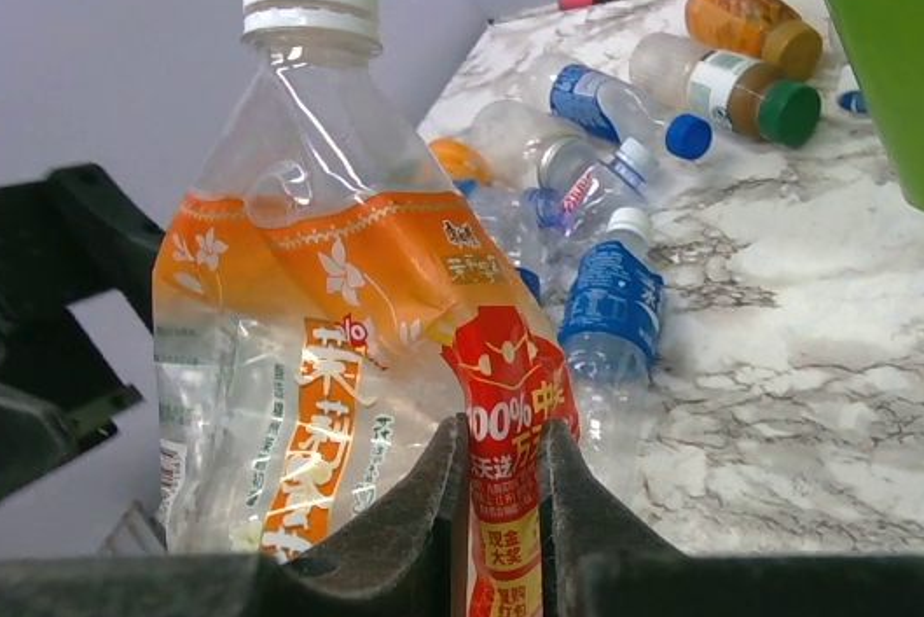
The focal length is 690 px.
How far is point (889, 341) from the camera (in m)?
0.367
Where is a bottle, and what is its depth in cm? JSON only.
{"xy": [732, 88], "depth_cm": 46.8}
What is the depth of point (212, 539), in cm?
17.5
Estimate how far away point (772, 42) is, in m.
0.481
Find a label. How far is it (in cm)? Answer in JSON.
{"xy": [615, 298], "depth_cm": 41.8}
